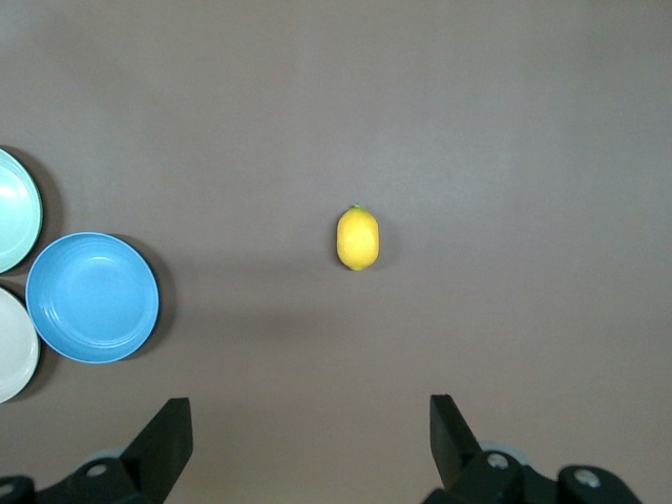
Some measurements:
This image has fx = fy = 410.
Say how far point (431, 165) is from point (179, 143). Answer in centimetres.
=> 37.4 cm or so.
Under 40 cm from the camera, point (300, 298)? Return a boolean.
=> false
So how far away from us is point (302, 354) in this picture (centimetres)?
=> Point (302, 354) sits about 63.1 cm away.
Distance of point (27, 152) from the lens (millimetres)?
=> It's 604 mm away.
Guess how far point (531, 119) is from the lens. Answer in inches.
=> Roughly 23.1 in.
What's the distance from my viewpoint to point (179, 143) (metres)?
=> Estimated at 0.600 m.
